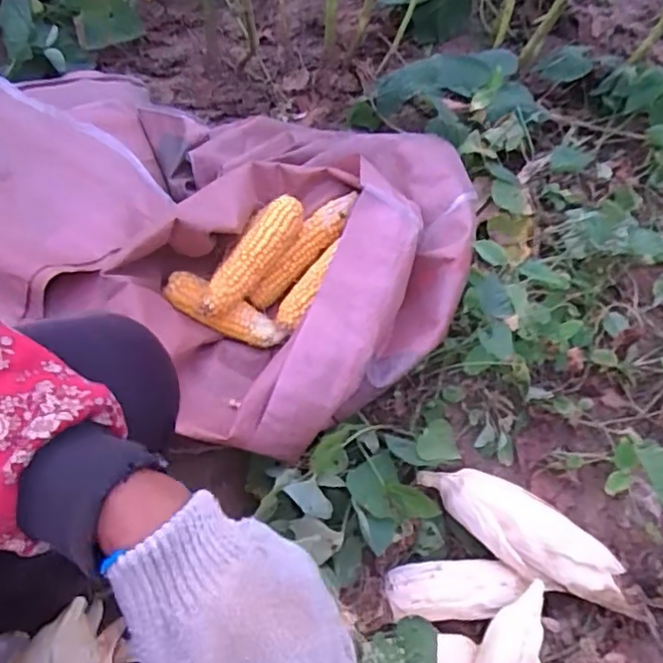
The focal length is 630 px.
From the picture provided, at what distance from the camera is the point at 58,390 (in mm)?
305

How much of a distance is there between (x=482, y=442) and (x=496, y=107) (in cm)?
56.2

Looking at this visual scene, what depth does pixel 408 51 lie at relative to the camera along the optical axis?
1.300 m

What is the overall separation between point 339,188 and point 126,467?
0.613m

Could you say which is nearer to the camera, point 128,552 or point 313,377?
point 128,552

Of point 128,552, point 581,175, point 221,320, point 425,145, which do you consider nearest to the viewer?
point 128,552

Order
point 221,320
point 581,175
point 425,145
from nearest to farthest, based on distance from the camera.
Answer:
point 221,320
point 425,145
point 581,175

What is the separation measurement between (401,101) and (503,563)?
0.756m

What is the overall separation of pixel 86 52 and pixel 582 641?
123.9 cm

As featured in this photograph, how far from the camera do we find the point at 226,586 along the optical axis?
0.896ft

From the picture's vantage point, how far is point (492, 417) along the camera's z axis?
781 mm

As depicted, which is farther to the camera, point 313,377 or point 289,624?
point 313,377

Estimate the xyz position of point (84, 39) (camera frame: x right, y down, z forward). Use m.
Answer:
(-0.492, -0.581, 1.197)

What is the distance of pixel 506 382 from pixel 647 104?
0.603m

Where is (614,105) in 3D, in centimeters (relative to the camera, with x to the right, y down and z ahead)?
(48.7, -39.4, 113.2)

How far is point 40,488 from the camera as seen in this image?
28.1 centimetres

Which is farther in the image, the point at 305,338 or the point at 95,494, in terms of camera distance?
the point at 305,338

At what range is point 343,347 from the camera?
675 millimetres

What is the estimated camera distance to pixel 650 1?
5.056 feet

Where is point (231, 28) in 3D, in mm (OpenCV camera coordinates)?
(-210, -633, 1284)

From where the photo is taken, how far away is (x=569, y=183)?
106.0cm

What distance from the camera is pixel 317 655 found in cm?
26.9

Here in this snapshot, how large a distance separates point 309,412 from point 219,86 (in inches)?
32.30
